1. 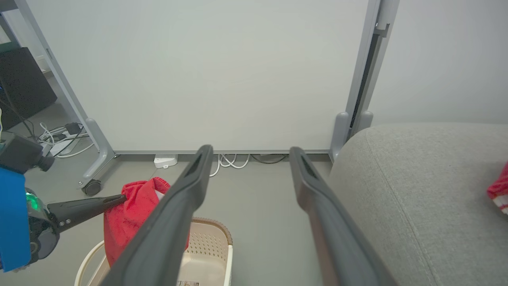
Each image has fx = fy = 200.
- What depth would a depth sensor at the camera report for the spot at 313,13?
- 0.49 m.
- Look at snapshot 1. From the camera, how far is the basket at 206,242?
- 0.49 m.
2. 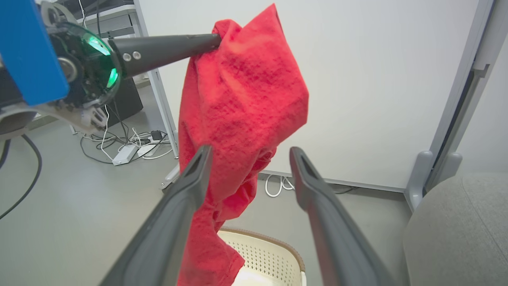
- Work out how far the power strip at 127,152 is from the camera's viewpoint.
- 1.21 m.
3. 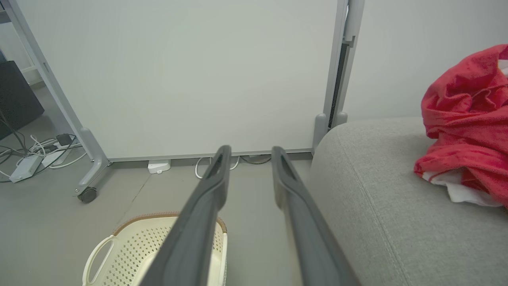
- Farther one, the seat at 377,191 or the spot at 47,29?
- The spot at 47,29.
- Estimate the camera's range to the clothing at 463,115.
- 0.23 m.
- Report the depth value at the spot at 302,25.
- 0.56 m.
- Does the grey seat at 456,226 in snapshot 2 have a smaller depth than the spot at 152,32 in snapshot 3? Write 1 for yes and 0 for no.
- 1
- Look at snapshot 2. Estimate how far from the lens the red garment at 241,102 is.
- 0.13 m.
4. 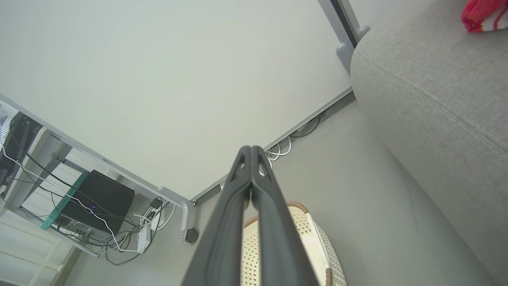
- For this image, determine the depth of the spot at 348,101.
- 0.79 m.
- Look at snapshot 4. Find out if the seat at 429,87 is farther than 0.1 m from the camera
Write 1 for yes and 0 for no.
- 1
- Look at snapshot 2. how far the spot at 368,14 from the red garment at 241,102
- 0.54 m.
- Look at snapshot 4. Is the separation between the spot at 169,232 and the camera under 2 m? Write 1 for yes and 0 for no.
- 1
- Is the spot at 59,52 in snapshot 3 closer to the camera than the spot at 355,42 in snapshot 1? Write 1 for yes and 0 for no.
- 0
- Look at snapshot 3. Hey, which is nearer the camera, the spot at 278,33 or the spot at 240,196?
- The spot at 278,33.
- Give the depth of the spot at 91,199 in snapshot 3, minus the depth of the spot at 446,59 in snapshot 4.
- 0.55 m.
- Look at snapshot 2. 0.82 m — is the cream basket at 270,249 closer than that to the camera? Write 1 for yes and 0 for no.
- 1
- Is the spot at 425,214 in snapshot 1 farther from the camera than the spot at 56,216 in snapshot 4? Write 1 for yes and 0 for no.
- 0
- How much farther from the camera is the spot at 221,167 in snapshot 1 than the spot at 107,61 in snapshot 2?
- 0.73 m.
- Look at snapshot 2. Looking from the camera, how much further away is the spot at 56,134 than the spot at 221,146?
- 1.53 m.
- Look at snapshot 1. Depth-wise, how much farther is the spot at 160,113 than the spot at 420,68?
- 0.16 m.
